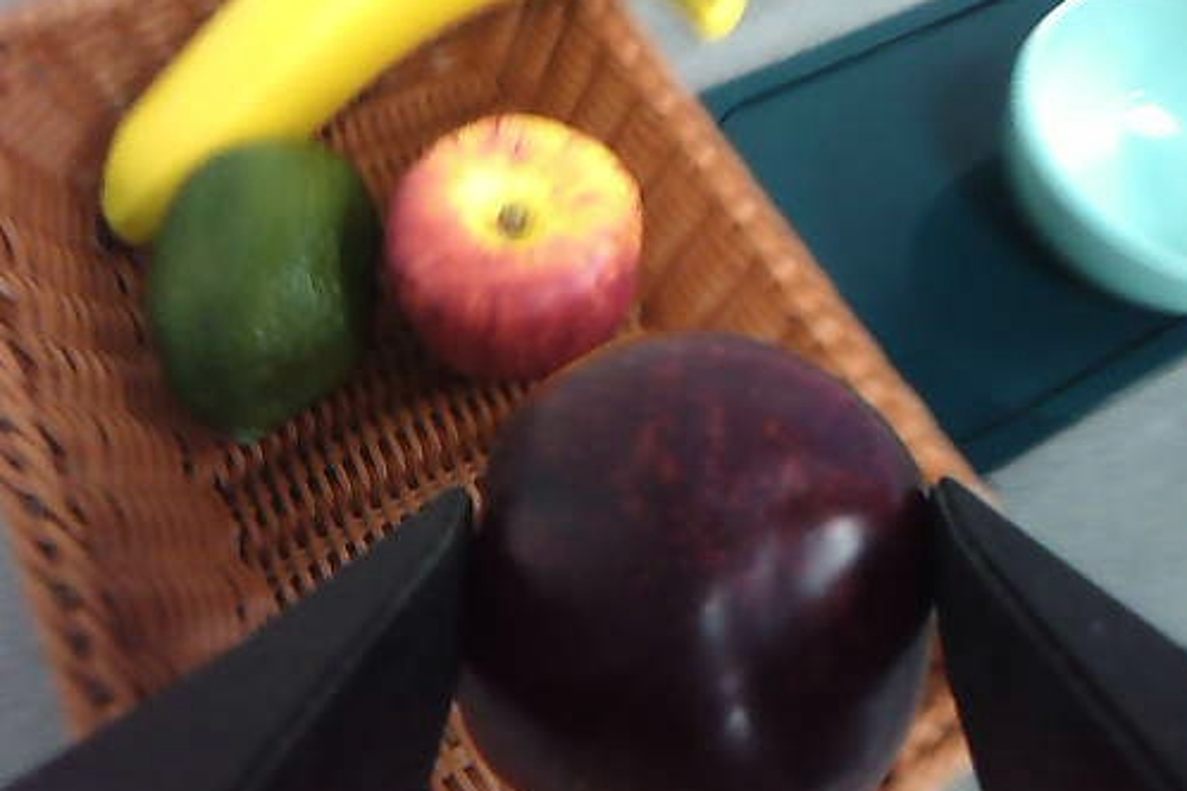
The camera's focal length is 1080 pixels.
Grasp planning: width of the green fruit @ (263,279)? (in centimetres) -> 5.6
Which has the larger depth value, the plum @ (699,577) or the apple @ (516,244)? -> apple
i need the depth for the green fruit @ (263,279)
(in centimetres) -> 27.5
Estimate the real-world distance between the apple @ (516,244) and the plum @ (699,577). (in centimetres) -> 18.1
